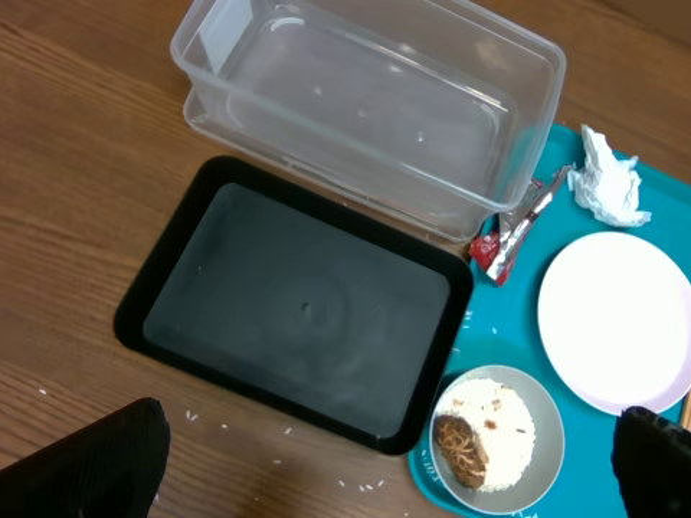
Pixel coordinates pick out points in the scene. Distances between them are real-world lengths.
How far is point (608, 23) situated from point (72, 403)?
71.3 centimetres

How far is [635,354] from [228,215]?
17.01 inches

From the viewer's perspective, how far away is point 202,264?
440 millimetres

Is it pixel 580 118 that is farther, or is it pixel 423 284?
pixel 580 118

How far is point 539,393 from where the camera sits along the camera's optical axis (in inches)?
16.23

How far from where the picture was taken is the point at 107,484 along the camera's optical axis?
80 mm

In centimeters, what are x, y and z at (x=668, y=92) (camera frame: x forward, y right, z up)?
(54.4, 40.4, 20.9)

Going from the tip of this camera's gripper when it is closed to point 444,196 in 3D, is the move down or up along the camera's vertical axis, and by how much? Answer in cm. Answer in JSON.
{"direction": "up", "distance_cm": 8.8}

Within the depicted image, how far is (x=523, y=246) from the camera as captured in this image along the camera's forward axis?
47.4 centimetres

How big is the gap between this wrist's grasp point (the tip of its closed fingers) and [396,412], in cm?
34.6

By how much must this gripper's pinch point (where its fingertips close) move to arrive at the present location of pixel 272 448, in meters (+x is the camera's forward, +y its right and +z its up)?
(0.313, -0.070, -0.128)

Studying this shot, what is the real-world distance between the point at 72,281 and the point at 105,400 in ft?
0.35

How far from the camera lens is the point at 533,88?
0.45m

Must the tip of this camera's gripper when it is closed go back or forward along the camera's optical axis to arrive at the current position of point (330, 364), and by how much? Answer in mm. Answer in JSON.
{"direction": "forward", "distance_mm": 332}

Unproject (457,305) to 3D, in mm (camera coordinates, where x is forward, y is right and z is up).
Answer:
(447, 109, -46)

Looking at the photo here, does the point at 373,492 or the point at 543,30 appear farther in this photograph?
the point at 543,30

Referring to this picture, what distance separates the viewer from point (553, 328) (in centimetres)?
45.2

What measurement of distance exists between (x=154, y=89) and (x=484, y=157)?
0.34m

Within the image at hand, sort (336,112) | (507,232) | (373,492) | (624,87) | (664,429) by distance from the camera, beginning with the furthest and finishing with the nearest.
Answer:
(624,87) → (336,112) → (507,232) → (373,492) → (664,429)

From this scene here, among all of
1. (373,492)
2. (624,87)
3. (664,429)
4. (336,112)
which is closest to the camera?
(664,429)

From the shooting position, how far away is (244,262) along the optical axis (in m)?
0.44

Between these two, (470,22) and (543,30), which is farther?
(543,30)

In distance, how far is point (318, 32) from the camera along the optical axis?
509 millimetres

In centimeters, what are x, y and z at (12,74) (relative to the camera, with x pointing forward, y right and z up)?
(47.0, -31.1, 17.4)

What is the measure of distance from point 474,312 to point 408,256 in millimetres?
86

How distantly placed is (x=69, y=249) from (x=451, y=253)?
34.8cm

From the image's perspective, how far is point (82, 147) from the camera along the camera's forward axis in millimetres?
458
